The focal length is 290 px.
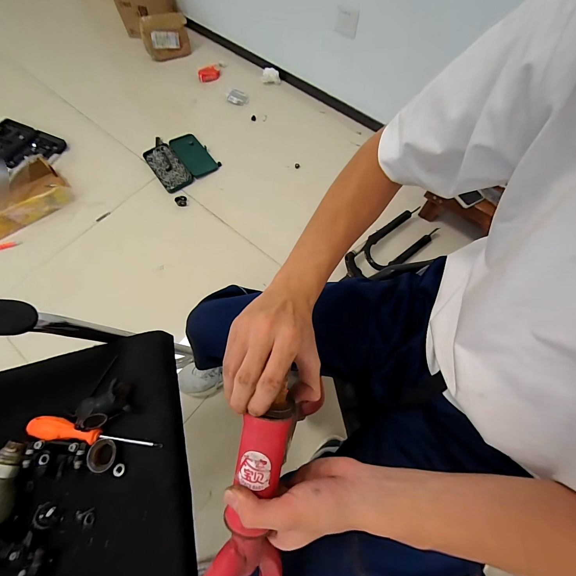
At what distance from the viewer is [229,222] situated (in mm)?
1131

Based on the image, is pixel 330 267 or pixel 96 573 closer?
pixel 330 267

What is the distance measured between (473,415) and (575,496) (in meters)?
0.092

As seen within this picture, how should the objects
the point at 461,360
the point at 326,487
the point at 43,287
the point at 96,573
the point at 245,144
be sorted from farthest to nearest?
the point at 245,144 > the point at 43,287 > the point at 96,573 > the point at 461,360 > the point at 326,487

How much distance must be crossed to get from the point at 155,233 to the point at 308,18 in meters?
1.036

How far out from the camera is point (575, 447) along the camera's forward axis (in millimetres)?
258

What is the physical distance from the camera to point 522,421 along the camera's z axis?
29.0 centimetres

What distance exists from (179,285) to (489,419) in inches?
38.46

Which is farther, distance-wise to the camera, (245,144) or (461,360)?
(245,144)

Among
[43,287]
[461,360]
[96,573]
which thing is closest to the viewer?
[461,360]

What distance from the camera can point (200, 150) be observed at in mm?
1235

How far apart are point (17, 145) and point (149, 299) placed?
35.49 inches

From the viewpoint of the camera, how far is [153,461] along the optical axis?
43.5 cm

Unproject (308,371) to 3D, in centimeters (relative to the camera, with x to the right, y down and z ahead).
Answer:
(2.0, 8.3, 28.7)

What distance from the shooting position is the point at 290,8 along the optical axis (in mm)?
1104

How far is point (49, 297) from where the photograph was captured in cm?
99.3

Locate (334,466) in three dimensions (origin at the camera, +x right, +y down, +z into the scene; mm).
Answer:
(46, 179, 288)

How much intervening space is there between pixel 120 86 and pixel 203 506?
1668mm

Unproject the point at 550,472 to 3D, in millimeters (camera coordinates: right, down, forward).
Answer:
(262, 184, 289)

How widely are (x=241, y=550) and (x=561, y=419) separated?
313 mm

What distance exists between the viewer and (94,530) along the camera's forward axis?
1.323 ft

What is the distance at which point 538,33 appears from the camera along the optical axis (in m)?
0.181

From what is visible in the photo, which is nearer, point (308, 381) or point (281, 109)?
point (308, 381)
